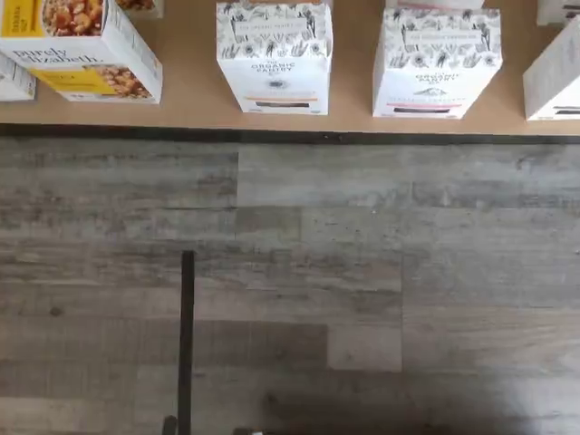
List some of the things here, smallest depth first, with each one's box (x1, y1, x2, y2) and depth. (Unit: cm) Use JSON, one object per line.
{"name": "white patterned cereal box", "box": [373, 9, 503, 119], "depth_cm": 57.6}
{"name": "white patterned cereal box", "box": [217, 3, 333, 115], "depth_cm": 58.6}
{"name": "yellow and white granola box", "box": [0, 0, 162, 103], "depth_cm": 60.8}
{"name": "white patterned cereal box", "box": [524, 17, 580, 121], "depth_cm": 64.6}
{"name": "yellow and white granola box", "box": [0, 53, 36, 102], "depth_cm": 73.5}

